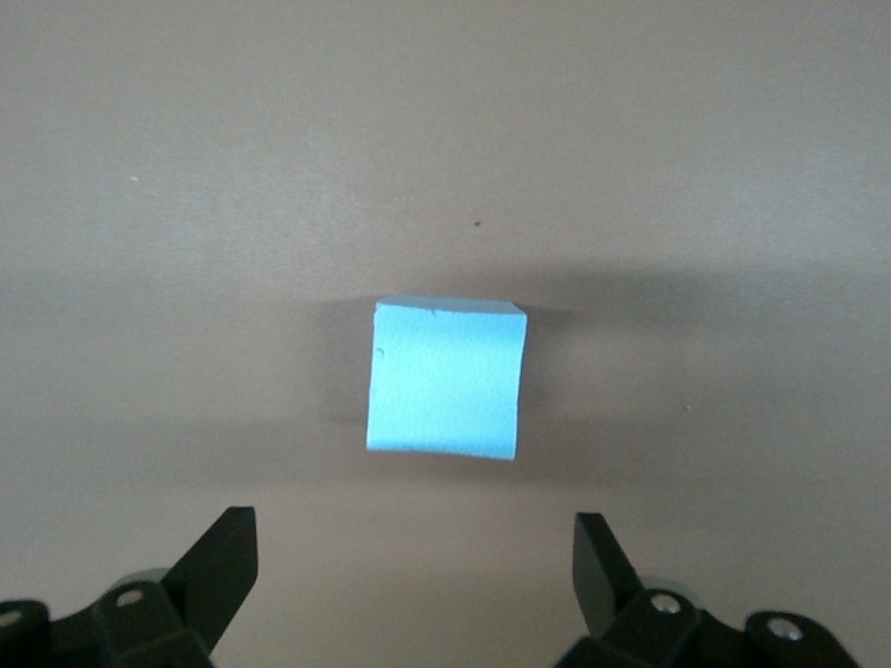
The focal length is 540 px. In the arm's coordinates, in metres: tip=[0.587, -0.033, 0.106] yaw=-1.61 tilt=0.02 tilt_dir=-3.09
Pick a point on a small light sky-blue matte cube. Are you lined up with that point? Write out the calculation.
Small light sky-blue matte cube: at (447, 355)
Where the gripper would land: (429, 438)
Gap right in the picture ≈ 0.011 m
Gap up in the picture ≈ 0.051 m
Picture right, in the arm's axes = (cos(yaw), sin(yaw)) = (cos(-1.61), sin(-1.61)) = (-0.039, -0.999)
Picture up, in the arm's axes = (-sin(yaw), cos(yaw)) = (0.999, -0.039)
Move = gap right × picture right + gap up × picture up = 0.011 × (-0.039, -0.999) + 0.051 × (0.999, -0.039) = (0.051, -0.013) m
Target = tip + move = (0.587, -0.033) + (0.051, -0.013) = (0.638, -0.046) m
Length of the move = √(0.051² + (-0.013)²) = 0.053 m
Lined up (within 0.02 m)? 0.053 ≥ 0.02, so no
